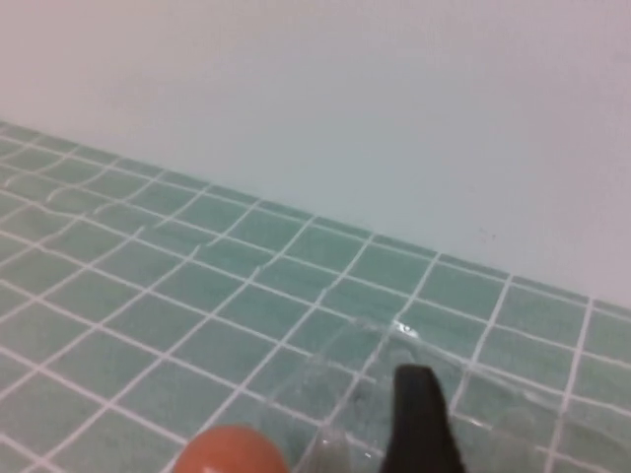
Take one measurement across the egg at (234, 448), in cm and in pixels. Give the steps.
Physical size ≈ 3.4 cm
Opposite edges: (184, 448), (278, 448)
Size in pixels = 278 - 184 = 94 px
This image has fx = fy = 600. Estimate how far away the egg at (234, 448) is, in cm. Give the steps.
Depth = focal length × physical size / size in pixels = 600 × 3.4 / 94 = 21.7 cm
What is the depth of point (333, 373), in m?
0.304
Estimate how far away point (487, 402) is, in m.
0.295
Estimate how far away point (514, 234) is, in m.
0.366
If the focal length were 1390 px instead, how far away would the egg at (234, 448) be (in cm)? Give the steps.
Depth = focal length × physical size / size in pixels = 1390 × 3.4 / 94 = 50.3 cm
